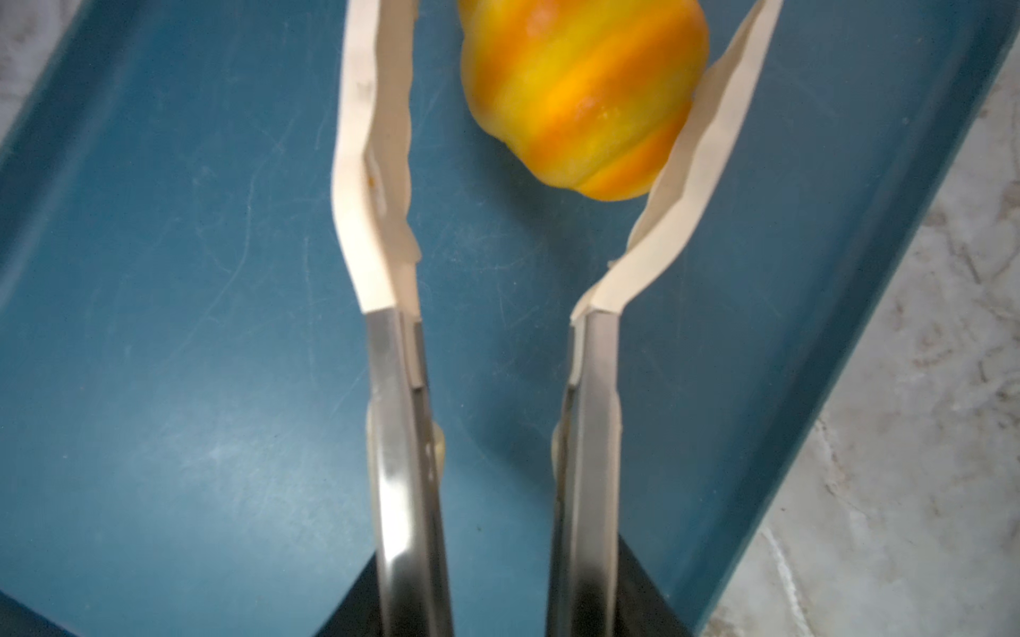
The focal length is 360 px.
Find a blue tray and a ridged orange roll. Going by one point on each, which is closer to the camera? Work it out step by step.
Blue tray: pixel (186, 379), depth ≈ 12.3 cm
Ridged orange roll: pixel (579, 74), depth ≈ 8.4 cm
Compare the depths: 8.4 < 12.3
Closer: ridged orange roll
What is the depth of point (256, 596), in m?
0.126
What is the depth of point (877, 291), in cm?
12.6
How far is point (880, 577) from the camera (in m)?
0.144
